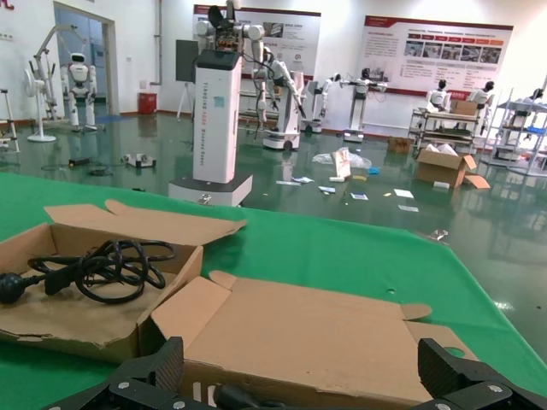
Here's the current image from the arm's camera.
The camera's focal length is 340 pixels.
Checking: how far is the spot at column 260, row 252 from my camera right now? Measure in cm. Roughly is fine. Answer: around 60 cm
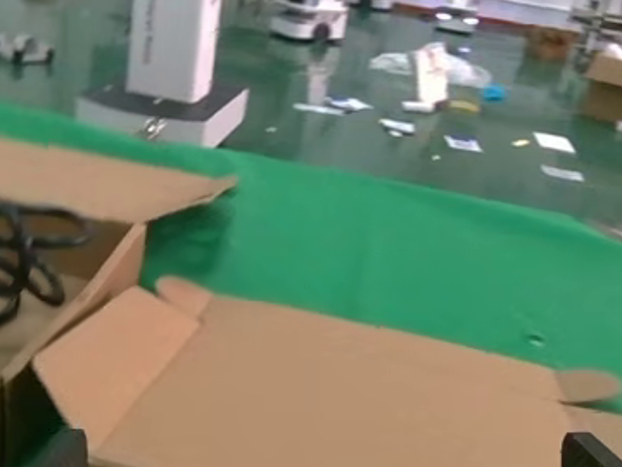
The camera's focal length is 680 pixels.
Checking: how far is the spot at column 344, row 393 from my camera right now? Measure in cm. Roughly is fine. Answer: around 38 cm
